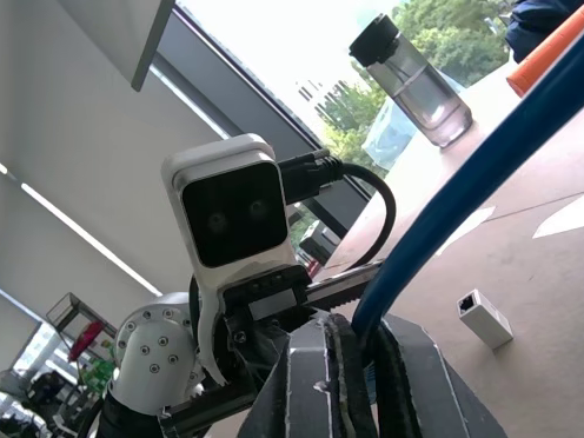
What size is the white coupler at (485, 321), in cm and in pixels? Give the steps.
Actual size ≈ 4.0 cm
Endpoints: (463, 298), (506, 343)
Apparent size = sqrt((506 - 463)^2 + (343 - 298)^2) = 62 px
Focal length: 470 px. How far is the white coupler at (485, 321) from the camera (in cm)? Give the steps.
Depth = focal length * actual size / apparent size = 470 * 4.0 / 62 = 30.3 cm
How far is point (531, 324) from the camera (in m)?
0.290
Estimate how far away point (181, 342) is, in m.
0.277
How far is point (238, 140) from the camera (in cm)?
19.6
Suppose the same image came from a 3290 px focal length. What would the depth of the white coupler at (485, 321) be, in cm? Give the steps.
Depth = focal length * actual size / apparent size = 3290 * 4.0 / 62 = 212.3 cm
